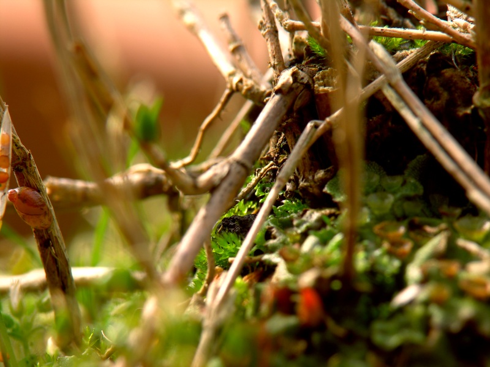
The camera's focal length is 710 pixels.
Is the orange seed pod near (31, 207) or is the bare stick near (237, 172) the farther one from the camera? orange seed pod
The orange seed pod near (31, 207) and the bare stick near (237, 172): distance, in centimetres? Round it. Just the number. 5
